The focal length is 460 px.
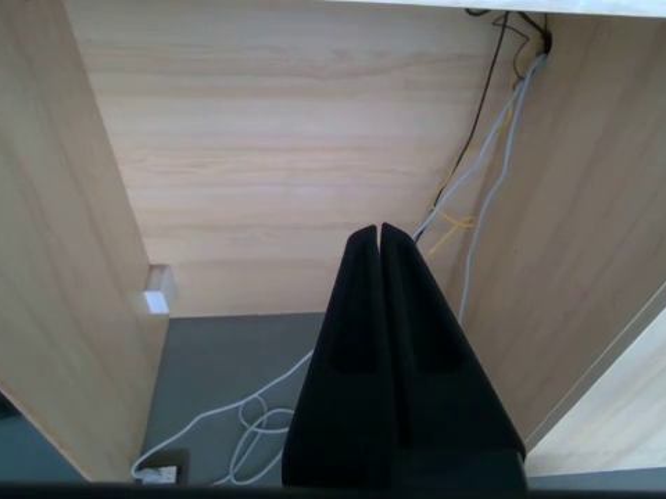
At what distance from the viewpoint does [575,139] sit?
0.67 m

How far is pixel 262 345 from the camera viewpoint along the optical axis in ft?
3.79

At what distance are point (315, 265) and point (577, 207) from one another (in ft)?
2.00

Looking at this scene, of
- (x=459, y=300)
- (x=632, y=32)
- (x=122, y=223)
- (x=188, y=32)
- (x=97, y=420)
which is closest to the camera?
(x=632, y=32)

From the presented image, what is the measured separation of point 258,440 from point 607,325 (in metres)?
0.73

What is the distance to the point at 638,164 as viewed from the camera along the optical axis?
55.0 centimetres

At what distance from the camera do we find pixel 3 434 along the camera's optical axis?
0.96 metres

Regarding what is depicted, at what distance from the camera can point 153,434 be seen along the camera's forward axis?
3.295 ft

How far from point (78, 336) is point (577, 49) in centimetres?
85.8

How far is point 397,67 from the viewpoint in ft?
2.57

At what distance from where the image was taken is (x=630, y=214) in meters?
0.57

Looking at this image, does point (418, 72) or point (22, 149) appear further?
point (418, 72)

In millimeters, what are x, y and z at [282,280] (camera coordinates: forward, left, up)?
(1139, 125, -78)

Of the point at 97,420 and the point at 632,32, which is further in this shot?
the point at 97,420

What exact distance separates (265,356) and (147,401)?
0.905 ft

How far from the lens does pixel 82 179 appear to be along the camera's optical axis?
2.422 feet

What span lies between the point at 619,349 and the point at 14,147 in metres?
0.81

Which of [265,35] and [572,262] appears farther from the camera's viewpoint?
[265,35]

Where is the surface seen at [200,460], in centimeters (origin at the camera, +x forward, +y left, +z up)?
(97.7, 28.0, -44.8)

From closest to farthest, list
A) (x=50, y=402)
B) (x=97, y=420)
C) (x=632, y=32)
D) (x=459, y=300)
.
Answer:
(x=632, y=32), (x=50, y=402), (x=97, y=420), (x=459, y=300)

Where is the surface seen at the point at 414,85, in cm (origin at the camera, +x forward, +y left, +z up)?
(80.9, -14.1, 28.6)

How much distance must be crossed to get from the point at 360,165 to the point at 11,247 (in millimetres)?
587

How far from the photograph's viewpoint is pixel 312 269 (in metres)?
1.12
